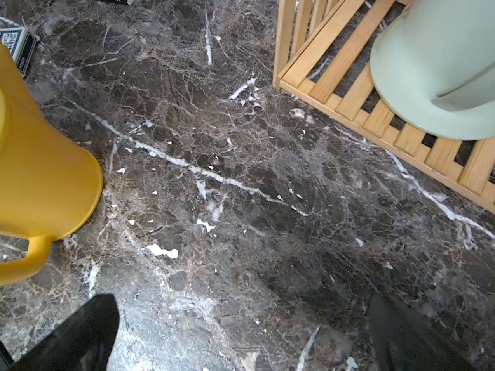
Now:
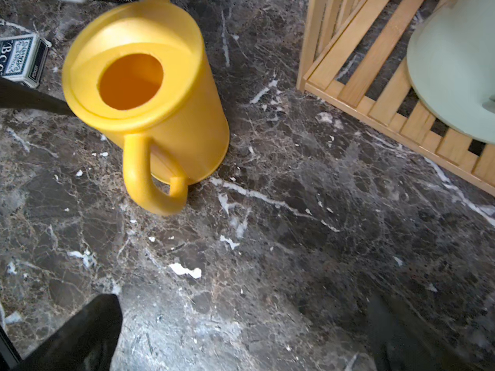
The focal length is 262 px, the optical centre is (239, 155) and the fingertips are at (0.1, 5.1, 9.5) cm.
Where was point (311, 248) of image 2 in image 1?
[281, 230]
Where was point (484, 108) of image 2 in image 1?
[432, 103]
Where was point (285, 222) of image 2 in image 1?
[258, 207]
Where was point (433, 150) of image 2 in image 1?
[391, 142]
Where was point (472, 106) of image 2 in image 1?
[423, 102]
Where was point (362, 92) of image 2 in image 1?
[331, 90]
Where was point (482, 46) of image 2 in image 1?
[430, 47]
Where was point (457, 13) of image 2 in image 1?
[409, 19]
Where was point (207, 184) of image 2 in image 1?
[186, 172]
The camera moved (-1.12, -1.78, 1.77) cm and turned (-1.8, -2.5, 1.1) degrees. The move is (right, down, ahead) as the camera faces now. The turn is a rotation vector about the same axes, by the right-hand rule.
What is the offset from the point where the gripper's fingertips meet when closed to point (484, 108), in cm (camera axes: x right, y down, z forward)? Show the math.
Match in image 1: (432, 103)
Lens distortion: small
With the camera's turn undone = (432, 103) rotated by (1.8, 2.5, -1.1) degrees = (451, 88)
Parallax in x = 451 − 484 = -33 px
Pixels from centre = 451 − 239 = 212 px
Depth = (focal length × move right − pixels from centre × move ahead) / parallax = (262 × (-1.12) − 212 × 1.77) / (-33) = (-293.44 − 375.24) / (-33) = -668.68 / (-33) = 20.3 cm
Right of the camera ≈ 19.0 cm
Down from the camera ≈ -3.4 cm
From the fingertips = (right, down, depth) − fingertips = (19.0, -3.4, 20.3) − (0.1, 5.1, 9.5) = (18.9, -8.5, 10.8) cm
Would the fingertips close on that exact spot? no
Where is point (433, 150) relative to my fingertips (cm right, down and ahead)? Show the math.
Match in image 1: (391, 142)
Lens distortion: small
With the camera's turn undone = (391, 142) rotated by (1.8, 2.5, -1.1) degrees = (407, 130)
Parallax in x = 407 − 433 = -26 px
Pixels from centre = 407 − 239 = 168 px
Depth = (focal length × move right − pixels from centre × move ahead) / parallax = (262 × (-1.12) − 168 × 1.77) / (-26) = (-293.44 − 297.36) / (-26) = -590.8 / (-26) = 22.7 cm
Right of the camera = (x − centre x) × depth / focal length = (433 − 239) × 22.7 / 262 = 16.8 cm
Down from the camera = (y − centre y) × depth / focal length = (150 − 155) × 22.7 / 262 = -0.4 cm
From the fingertips = (right, down, depth) − fingertips = (16.8, -0.4, 22.7) − (0.1, 5.1, 9.5) = (16.7, -5.5, 13.2) cm
Would the fingertips close on that exact spot? no
